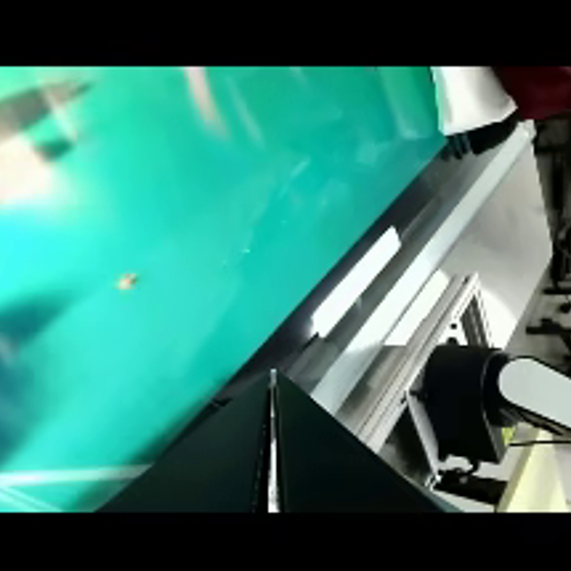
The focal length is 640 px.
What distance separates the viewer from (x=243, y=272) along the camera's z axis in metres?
0.567

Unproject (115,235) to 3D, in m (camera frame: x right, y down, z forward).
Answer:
(-0.123, -0.037, 0.462)

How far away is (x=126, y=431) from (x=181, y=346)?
3.19 inches

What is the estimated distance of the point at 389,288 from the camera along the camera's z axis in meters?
0.742

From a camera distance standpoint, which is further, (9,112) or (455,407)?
(455,407)

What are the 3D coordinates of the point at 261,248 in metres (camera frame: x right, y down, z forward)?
(-0.022, -0.034, 0.587)

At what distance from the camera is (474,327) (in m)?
0.903

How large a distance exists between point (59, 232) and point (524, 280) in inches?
34.03

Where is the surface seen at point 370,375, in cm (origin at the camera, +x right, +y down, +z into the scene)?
(9.6, 10.2, 72.3)

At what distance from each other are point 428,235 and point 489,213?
20.6cm

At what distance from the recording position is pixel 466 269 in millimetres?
911

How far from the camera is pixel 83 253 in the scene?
1.449 ft

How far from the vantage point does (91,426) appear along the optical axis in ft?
1.471

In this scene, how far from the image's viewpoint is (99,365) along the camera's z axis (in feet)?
1.486

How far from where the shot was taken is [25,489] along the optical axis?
16.15 inches

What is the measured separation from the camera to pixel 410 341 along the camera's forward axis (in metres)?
0.786

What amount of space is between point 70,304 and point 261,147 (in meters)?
0.239

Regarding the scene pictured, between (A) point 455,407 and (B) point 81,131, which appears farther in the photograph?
(A) point 455,407

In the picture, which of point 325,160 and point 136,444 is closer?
point 136,444

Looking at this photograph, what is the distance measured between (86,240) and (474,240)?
2.094 feet

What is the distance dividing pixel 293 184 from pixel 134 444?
0.945 ft
